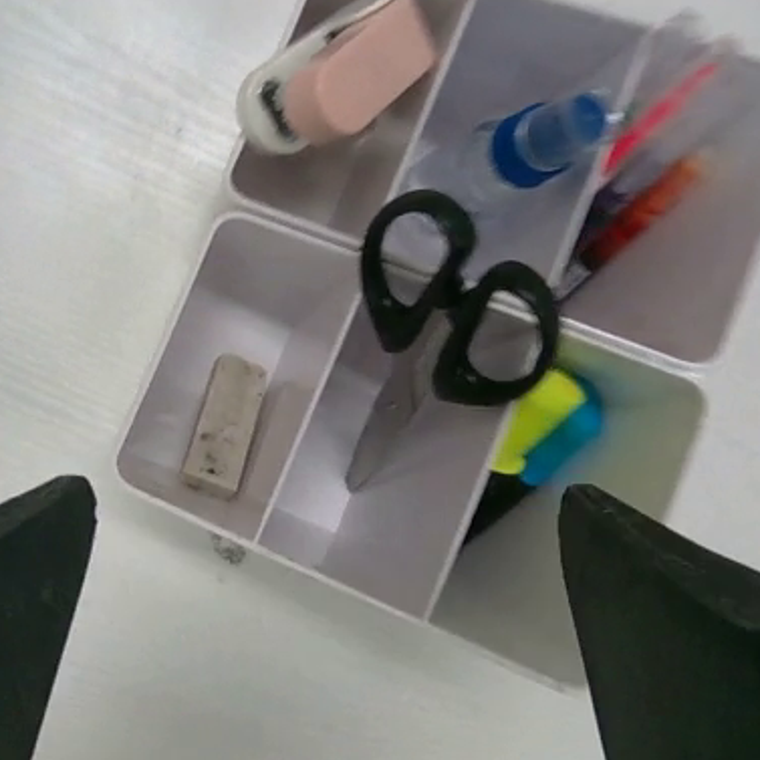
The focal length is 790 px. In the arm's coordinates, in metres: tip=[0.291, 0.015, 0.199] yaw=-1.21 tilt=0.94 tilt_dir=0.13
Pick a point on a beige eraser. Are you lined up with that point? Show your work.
Beige eraser: pixel (224, 428)
Where the gripper would land, going straight down: (222, 458)
Gap right in the picture ≈ 0.002 m
Gap up in the picture ≈ 0.011 m
Picture right, in the arm's axes = (cos(yaw), sin(yaw)) = (cos(-1.21), sin(-1.21)) = (0.353, -0.936)
Picture up, in the arm's axes = (-sin(yaw), cos(yaw)) = (0.936, 0.353)
Move = gap right × picture right + gap up × picture up = 0.002 × (0.353, -0.936) + 0.011 × (0.936, 0.353) = (0.011, 0.002) m
Target = tip + move = (0.291, 0.015) + (0.011, 0.002) = (0.302, 0.017) m
Distance to move = √(0.011² + 0.002²) = 0.011 m
Lined up (within 0.02 m)? 0.011 < 0.02, so yes
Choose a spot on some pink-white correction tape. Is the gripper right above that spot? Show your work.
Pink-white correction tape: pixel (333, 65)
Where the gripper would land, going straight down: (222, 458)
Gap right in the picture ≈ 0.019 m
Gap up in the picture ≈ 0.113 m
Picture right, in the arm's axes = (cos(yaw), sin(yaw)) = (cos(-1.21), sin(-1.21)) = (0.353, -0.936)
Picture up, in the arm's axes = (-sin(yaw), cos(yaw)) = (0.936, 0.353)
Move = gap right × picture right + gap up × picture up = 0.019 × (0.353, -0.936) + 0.113 × (0.936, 0.353) = (0.112, 0.022) m
Target = tip + move = (0.291, 0.015) + (0.112, 0.022) = (0.403, 0.037) m
Distance to move = √(0.112² + 0.022²) = 0.114 m
Lined up (within 0.02 m)? 0.114 ≥ 0.02, so no
